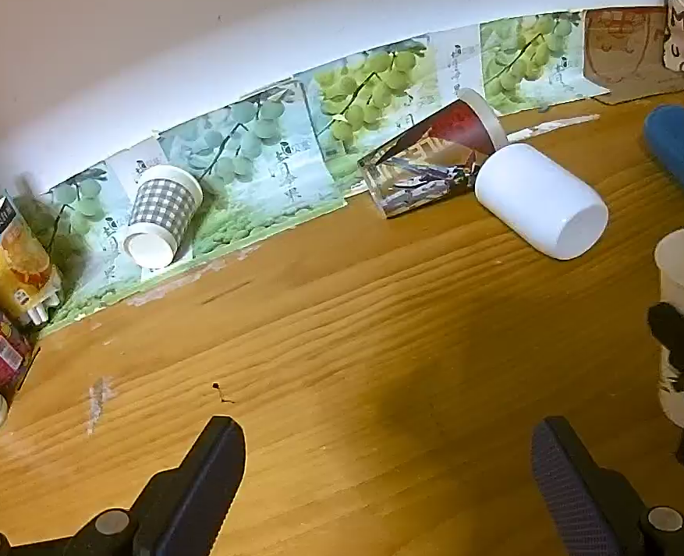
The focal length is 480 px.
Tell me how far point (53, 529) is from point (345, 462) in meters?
0.225

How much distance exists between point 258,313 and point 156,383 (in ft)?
0.320

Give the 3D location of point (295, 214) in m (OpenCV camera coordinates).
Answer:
(-0.045, -0.061, 0.457)

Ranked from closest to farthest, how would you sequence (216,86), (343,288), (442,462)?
(442,462) < (343,288) < (216,86)

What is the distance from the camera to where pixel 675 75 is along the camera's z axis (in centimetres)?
52.2

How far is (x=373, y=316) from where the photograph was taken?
13.29 inches

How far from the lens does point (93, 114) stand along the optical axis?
0.421 meters

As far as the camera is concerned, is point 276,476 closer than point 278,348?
Yes

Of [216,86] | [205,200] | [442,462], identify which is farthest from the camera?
[205,200]

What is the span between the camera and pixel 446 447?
0.823ft

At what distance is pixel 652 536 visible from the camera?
0.205 ft

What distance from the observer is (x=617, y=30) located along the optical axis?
50.8 centimetres

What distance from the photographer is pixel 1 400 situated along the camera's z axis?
1.190 feet

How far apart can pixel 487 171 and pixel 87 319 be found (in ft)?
1.289

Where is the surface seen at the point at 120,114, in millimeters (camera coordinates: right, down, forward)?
(-228, -167, 432)

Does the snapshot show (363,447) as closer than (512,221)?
Yes

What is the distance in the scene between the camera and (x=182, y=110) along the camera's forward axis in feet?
1.478

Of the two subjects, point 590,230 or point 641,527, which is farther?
point 590,230

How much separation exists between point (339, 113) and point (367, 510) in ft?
1.338

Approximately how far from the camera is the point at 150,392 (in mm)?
337

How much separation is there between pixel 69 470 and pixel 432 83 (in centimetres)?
52.2

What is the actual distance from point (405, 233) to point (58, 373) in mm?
339

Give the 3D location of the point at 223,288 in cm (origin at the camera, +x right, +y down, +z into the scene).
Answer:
(-10.2, 0.8, 40.5)
